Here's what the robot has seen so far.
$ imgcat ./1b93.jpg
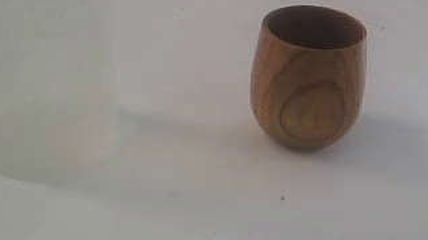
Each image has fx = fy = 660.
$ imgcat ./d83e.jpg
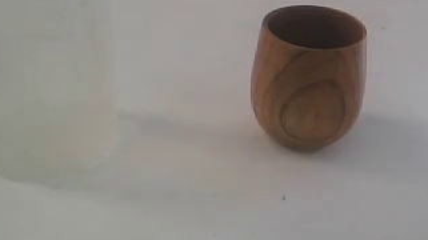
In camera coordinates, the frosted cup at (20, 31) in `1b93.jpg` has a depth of 0.33 meters.
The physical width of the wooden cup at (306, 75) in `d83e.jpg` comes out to 0.07 meters.
